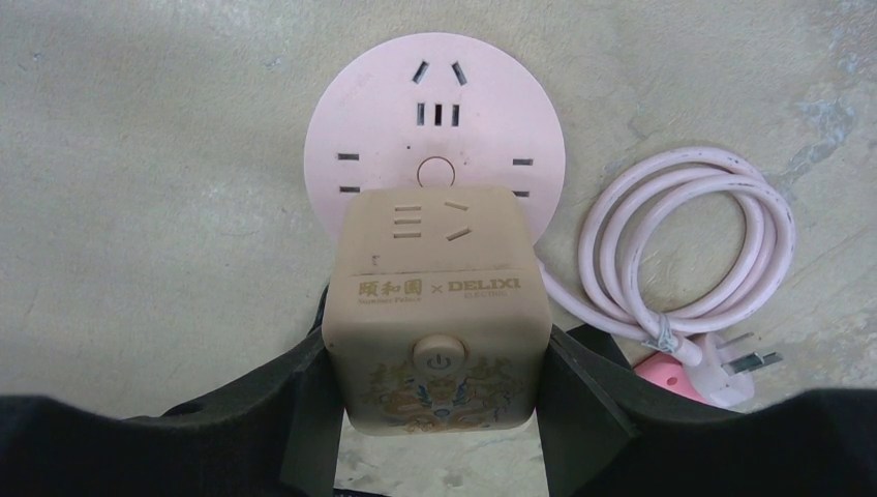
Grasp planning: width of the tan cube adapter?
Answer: 55 mm
